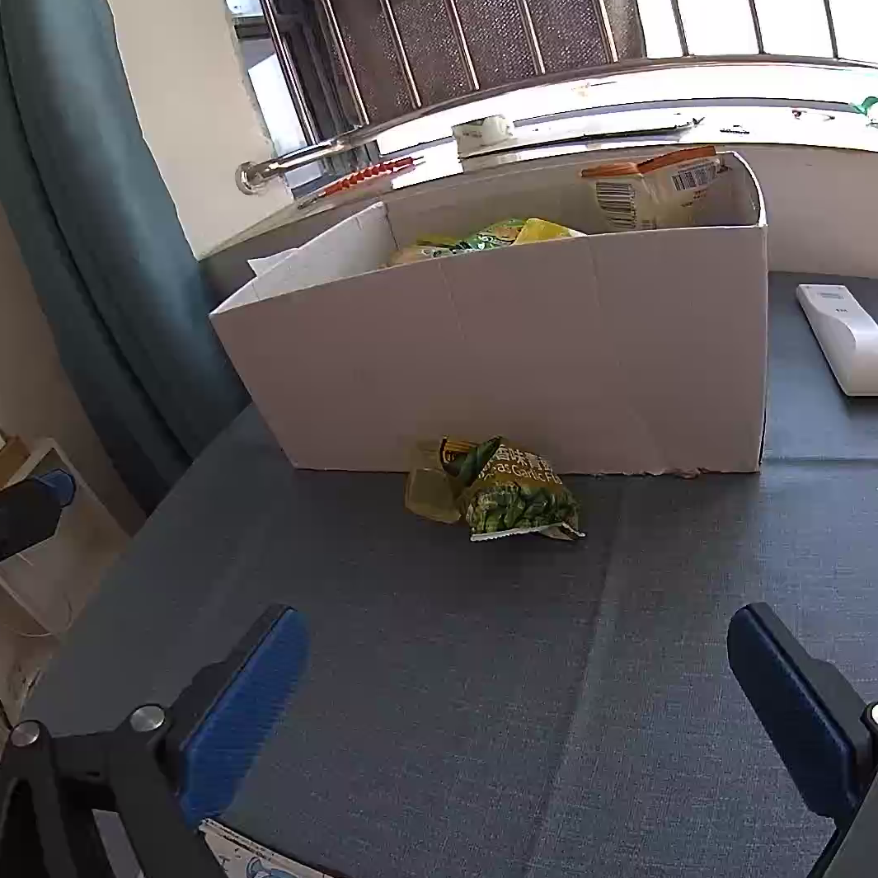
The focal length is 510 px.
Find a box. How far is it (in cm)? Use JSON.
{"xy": [615, 353], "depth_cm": 19.8}
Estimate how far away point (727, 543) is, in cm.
19.9
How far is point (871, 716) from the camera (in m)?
0.059
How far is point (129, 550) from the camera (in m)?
0.299
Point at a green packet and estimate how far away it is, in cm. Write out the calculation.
Position in the image: (505, 490)
Opposite edges: (510, 442), (511, 534)
Size in the image = sqrt((511 - 510)^2 + (534 - 442)^2) = 92 px
Actual size: about 3.9 cm
Depth = focal length * actual size / size in the image = 510 * 3.9 / 92 = 21.6 cm
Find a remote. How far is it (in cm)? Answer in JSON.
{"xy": [862, 360], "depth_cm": 23.4}
